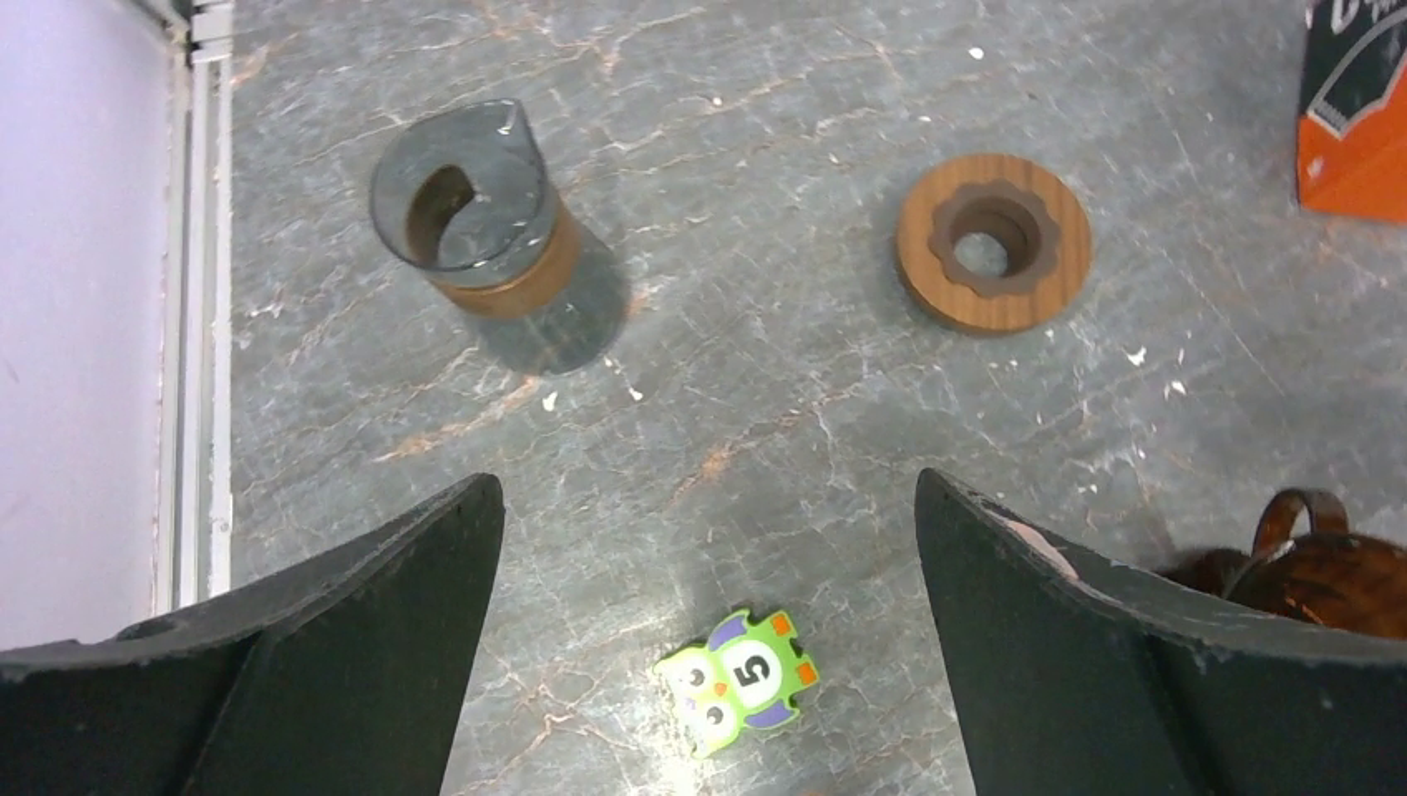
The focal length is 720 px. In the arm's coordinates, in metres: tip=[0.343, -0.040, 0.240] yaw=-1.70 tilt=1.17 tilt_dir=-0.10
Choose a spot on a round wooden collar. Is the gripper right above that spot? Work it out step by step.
Round wooden collar: at (989, 194)
Where the gripper would land: (743, 560)
Offset right in the image ≈ 0.134 m
Offset up in the image ≈ 0.183 m
Image right, in the arm's axes = (cos(yaw), sin(yaw)) = (cos(-1.70), sin(-1.70)) = (-0.129, -0.992)
Image up, in the arm's axes = (-sin(yaw), cos(yaw)) = (0.992, -0.129)
Move = offset right × image right + offset up × image up = 0.134 × (-0.129, -0.992) + 0.183 × (0.992, -0.129) = (0.164, -0.157) m
New position = tip + move = (0.343, -0.040) + (0.164, -0.157) = (0.507, -0.197) m
Distance to move = √(0.164² + (-0.157)²) = 0.227 m
Lined up (within 0.02 m)? 0.227 ≥ 0.02, so no
